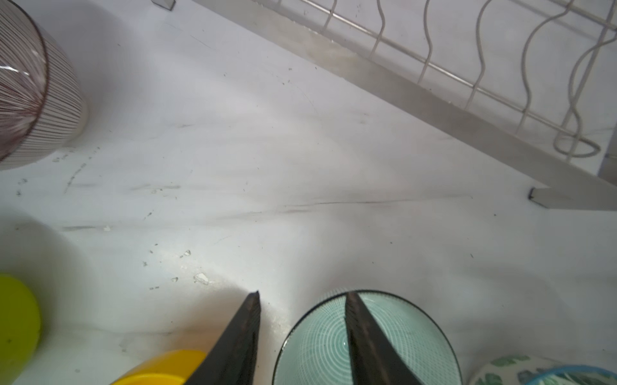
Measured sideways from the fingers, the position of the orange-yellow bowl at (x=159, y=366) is 9 centimeters left.
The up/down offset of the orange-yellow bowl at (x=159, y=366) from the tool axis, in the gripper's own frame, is 7 centimeters down.
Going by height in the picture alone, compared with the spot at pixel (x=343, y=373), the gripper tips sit higher.
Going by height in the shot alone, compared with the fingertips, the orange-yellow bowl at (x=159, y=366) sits lower.
